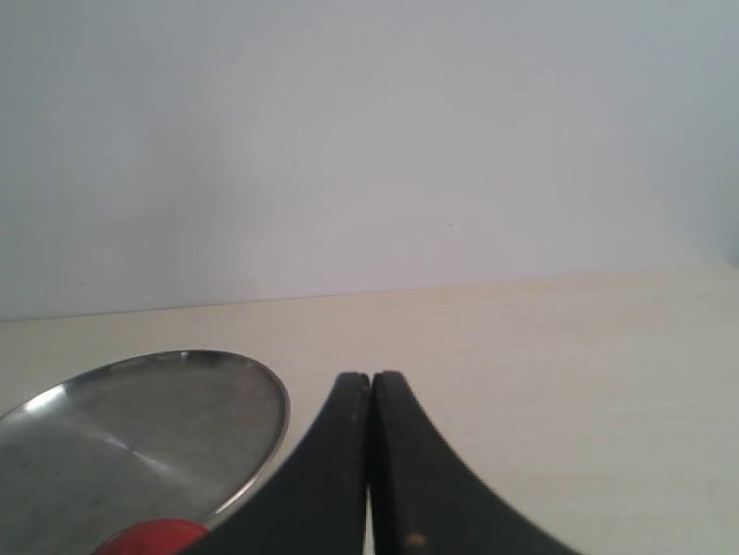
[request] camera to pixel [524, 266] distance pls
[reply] 687 millimetres
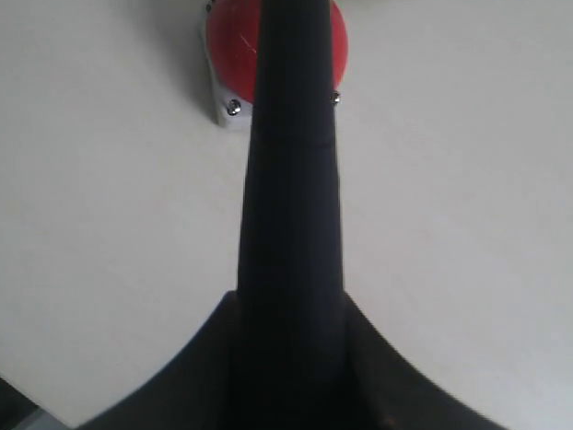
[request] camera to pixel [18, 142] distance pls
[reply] 280 millimetres
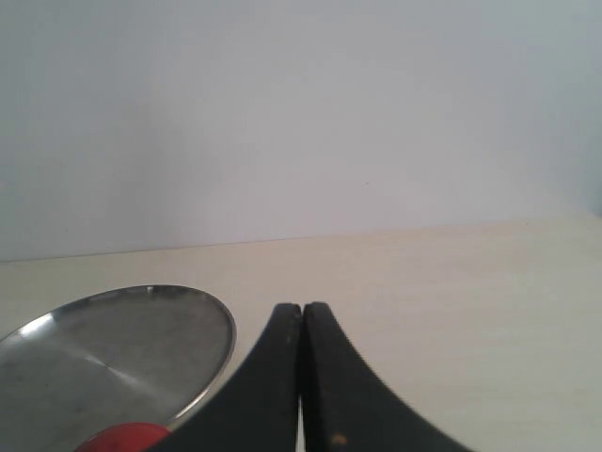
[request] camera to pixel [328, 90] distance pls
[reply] 606 millimetres
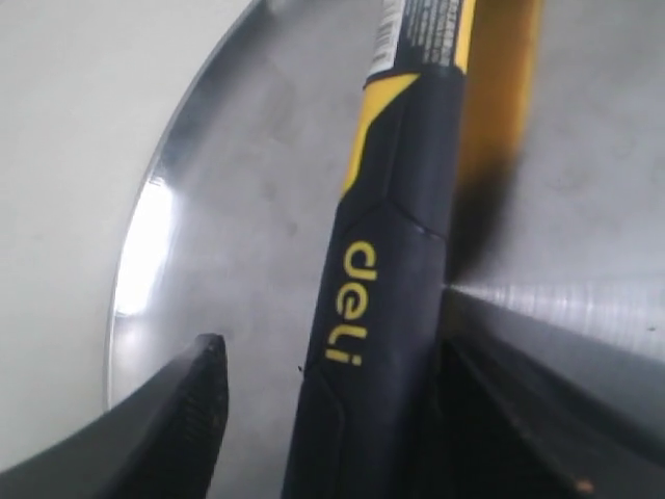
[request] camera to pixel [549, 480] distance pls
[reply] 66 millimetres
